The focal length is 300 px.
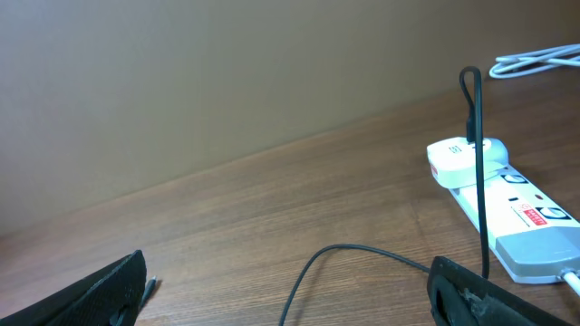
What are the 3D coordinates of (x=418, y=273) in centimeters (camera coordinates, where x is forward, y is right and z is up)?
(26.8, 12.0, -10.2)

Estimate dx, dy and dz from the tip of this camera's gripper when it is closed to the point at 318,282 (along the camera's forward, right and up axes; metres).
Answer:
(0.205, 0.032, -0.088)

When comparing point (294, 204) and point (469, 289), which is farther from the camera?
point (294, 204)

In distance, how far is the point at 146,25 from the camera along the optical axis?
1.742ft

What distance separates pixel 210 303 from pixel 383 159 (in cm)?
30.6

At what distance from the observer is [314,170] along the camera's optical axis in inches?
19.30

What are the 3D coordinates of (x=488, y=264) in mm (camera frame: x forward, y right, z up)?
(248, 171, -88)

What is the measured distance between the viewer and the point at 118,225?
587 mm

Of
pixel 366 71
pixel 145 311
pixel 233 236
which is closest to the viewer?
pixel 145 311

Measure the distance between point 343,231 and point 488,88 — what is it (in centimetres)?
39.6

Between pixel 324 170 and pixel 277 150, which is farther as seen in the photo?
pixel 277 150

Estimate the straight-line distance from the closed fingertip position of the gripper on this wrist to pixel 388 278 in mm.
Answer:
217

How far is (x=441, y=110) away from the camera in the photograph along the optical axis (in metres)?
0.507

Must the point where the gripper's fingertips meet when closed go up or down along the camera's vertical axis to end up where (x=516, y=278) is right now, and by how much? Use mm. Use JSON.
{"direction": "down", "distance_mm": 57}

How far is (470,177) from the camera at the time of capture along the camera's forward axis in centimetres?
29.1

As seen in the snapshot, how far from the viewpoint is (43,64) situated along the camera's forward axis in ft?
1.876

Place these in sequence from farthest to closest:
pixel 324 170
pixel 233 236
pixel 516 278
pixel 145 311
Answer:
pixel 324 170 → pixel 233 236 → pixel 145 311 → pixel 516 278

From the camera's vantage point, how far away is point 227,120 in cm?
61.5

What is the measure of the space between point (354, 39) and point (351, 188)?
28.6 centimetres

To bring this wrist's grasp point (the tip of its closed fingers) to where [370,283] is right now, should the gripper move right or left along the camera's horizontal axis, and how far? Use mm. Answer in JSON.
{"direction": "right", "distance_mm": 79}

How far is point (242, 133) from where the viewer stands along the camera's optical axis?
62.8 cm

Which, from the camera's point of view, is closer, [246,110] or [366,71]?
[366,71]

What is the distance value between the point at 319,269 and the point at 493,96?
41.9 cm

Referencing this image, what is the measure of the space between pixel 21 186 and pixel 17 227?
14.9cm

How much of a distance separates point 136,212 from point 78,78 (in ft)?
0.961

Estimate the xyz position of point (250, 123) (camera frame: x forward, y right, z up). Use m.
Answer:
(0.615, -0.077, 0.080)

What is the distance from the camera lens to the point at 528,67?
1.690ft
